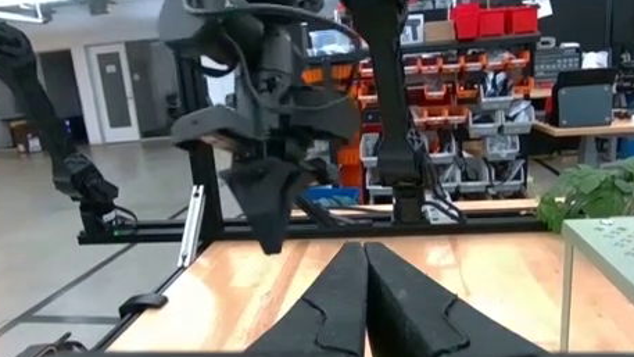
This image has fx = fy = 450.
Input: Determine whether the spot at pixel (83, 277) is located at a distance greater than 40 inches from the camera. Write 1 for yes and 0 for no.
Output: 1
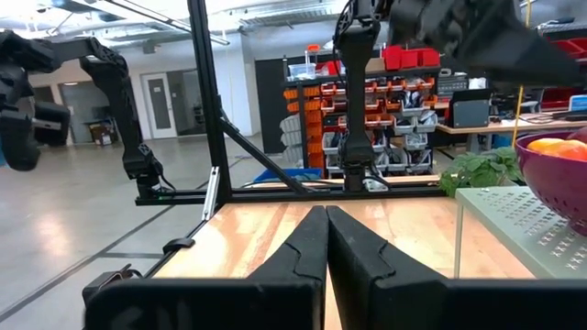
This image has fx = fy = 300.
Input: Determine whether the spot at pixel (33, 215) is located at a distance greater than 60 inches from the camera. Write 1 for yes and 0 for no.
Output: 1
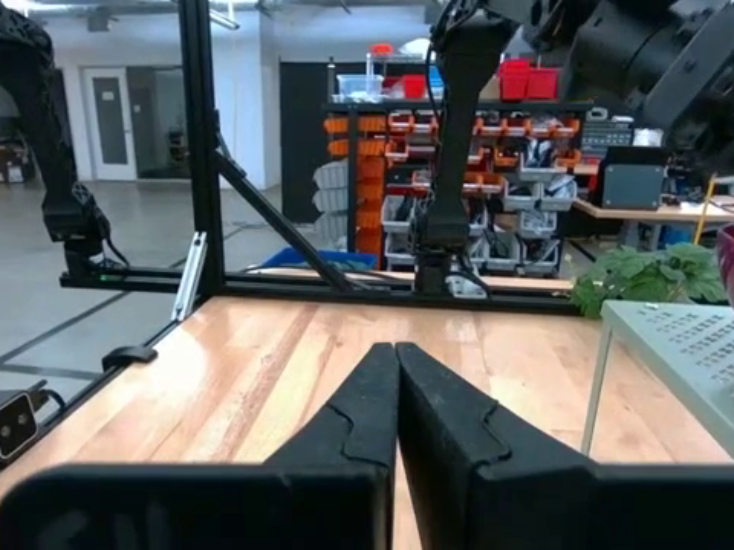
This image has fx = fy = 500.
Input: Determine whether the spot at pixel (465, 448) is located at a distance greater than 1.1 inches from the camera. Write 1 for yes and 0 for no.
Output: 1
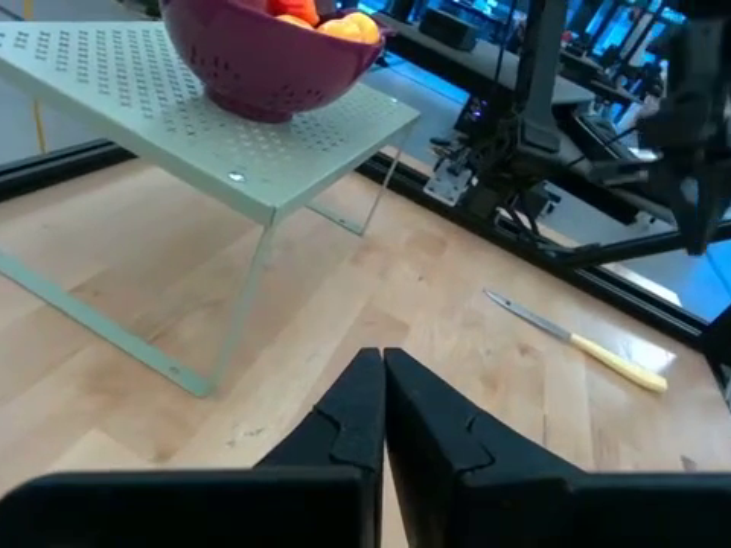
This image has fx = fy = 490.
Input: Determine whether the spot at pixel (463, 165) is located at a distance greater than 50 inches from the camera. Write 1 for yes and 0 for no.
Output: 0
